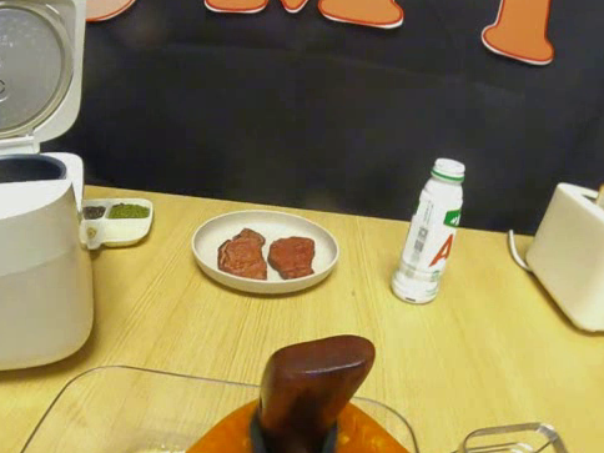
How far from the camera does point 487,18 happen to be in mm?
579

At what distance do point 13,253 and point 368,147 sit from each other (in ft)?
2.060

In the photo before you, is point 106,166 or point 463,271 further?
point 106,166

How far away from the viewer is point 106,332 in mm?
381

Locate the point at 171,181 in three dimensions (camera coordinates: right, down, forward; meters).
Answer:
(-0.276, -0.108, 0.803)

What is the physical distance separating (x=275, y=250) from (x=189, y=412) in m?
0.310

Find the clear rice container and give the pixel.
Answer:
[87,444]

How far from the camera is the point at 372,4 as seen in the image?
600mm

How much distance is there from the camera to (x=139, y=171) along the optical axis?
799 millimetres

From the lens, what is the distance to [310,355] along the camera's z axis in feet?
0.355

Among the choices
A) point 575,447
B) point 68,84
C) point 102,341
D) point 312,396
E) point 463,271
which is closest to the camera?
point 312,396

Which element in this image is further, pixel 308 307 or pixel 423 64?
pixel 423 64

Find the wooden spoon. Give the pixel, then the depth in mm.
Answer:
[305,394], 102 mm

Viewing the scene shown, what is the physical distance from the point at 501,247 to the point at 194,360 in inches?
22.38

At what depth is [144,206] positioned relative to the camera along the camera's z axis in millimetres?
656

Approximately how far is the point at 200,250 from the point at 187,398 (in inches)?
10.76

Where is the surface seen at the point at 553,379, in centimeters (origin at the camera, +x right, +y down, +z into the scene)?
(28.4, 19.4, 34.7)

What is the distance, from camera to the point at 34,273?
0.253m

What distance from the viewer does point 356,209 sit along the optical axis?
0.786m
